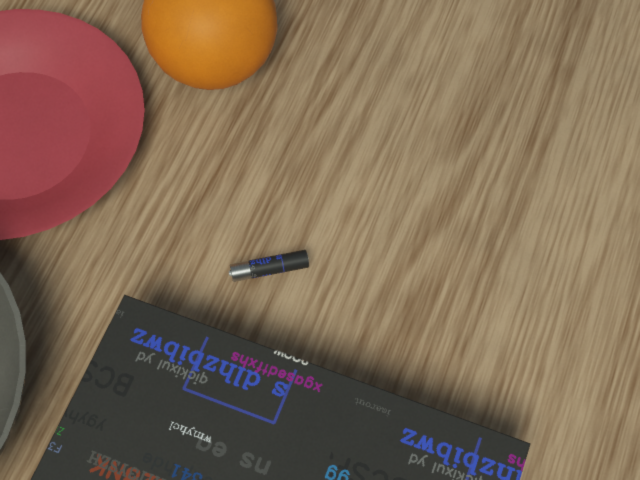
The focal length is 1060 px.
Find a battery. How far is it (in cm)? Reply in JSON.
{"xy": [269, 265], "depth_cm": 59.4}
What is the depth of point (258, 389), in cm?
52.5
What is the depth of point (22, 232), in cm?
59.0
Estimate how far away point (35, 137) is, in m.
0.64
